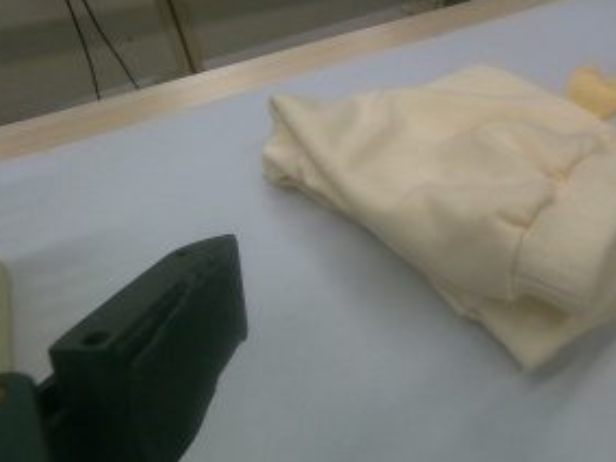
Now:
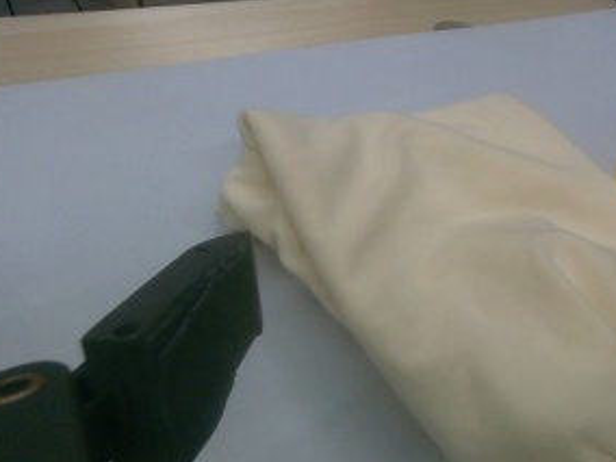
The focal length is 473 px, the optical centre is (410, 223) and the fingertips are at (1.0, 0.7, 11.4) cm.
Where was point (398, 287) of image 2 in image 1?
[383, 175]
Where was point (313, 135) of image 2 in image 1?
[322, 105]
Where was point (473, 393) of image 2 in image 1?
[431, 213]
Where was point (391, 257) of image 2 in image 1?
[380, 163]
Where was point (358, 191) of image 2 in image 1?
[356, 131]
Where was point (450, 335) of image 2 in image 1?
[416, 188]
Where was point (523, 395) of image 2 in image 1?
[461, 202]
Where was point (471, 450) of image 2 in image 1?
[432, 250]
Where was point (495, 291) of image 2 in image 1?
[453, 166]
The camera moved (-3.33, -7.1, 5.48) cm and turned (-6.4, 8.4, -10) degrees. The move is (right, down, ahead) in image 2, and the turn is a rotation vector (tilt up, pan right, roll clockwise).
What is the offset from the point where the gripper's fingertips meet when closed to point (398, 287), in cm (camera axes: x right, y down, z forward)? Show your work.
Same point in image 1: (383, 175)
Lens distortion: small
With the camera's turn undone = (383, 175) rotated by (6.4, -8.4, 10) degrees = (325, 109)
Shift in y = 109 - 287 = -178 px
Pixels from centre = 109 - 223 = -114 px
Depth = (focal length * move down - pixels from centre * move ahead) / shift = (473 * (-7.1) - (-114) * 5.48) / (-178) = (-3358.3 - (-624.72)) / (-178) = -2733.58 / (-178) = 15.4 cm
Right of the camera = (x - centre x) * depth / focal length = (398 - 410) * 15.4 / 473 = -0.4 cm
Down from the camera = (y - centre y) * depth / focal length = (287 - 223) * 15.4 / 473 = 2.1 cm
Offset = (right, down, depth) - fingertips = (-0.4, 2.1, 15.4) - (1.0, 0.7, 11.4) = (-1.4, 1.4, 4.0) cm
Between the fingers? no
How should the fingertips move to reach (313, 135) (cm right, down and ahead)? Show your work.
Same point in image 1: (322, 105)
Lens distortion: small
With the camera's turn undone = (322, 105) rotated by (6.4, -8.4, 10) degrees = (272, 21)
Shift in y = 21 - 135 = -114 px
Pixels from centre = 21 - 223 = -202 px
Depth = (focal length * move down - pixels from centre * move ahead) / shift = (473 * (-7.1) - (-202) * 5.48) / (-114) = (-3358.3 - (-1106.96)) / (-114) = -2251.34 / (-114) = 19.7 cm
Right of the camera = (x - centre x) * depth / focal length = (313 - 410) * 19.7 / 473 = -4.0 cm
Down from the camera = (y - centre y) * depth / focal length = (135 - 223) * 19.7 / 473 = -3.7 cm
Offset = (right, down, depth) - fingertips = (-4.0, -3.7, 19.7) - (1.0, 0.7, 11.4) = (-5.0, -4.4, 8.3) cm
Between the fingers? no
